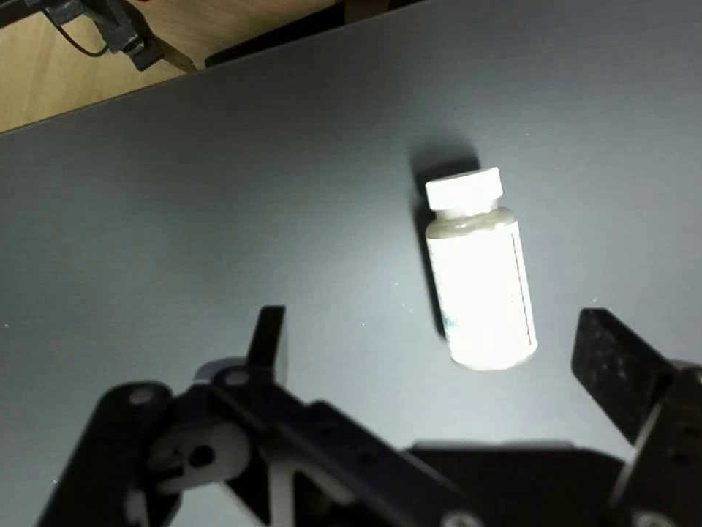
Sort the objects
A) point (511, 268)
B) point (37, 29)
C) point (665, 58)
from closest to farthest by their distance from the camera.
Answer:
point (511, 268) < point (665, 58) < point (37, 29)

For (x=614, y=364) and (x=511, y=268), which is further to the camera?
(x=511, y=268)

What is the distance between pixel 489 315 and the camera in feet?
0.982

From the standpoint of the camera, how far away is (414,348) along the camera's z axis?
1.139 ft

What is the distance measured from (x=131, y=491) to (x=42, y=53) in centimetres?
122.8

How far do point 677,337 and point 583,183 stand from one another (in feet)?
0.389

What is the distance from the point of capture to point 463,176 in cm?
29.5

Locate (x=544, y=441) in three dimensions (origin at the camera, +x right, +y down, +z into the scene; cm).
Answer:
(12.8, 11.9, 36.1)

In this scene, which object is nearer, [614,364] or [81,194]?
[614,364]

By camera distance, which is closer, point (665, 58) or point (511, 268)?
point (511, 268)

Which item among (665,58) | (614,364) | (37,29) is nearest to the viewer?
(614,364)

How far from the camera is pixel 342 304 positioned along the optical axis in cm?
34.1

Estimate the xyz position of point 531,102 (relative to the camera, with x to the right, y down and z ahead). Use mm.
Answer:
(106, -95, 321)

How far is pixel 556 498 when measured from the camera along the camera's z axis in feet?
0.280

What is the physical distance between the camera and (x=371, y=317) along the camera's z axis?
34.3 cm

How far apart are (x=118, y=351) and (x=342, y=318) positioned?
14.7 cm

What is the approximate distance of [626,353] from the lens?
0.441ft

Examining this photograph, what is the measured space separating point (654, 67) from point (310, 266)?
0.766 feet

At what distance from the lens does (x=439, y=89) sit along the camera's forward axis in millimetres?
319

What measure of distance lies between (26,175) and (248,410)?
11.56 inches

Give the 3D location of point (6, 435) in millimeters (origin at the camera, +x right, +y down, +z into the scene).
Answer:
(-230, 115, 351)

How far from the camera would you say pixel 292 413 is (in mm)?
96

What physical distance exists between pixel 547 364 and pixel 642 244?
0.095 meters
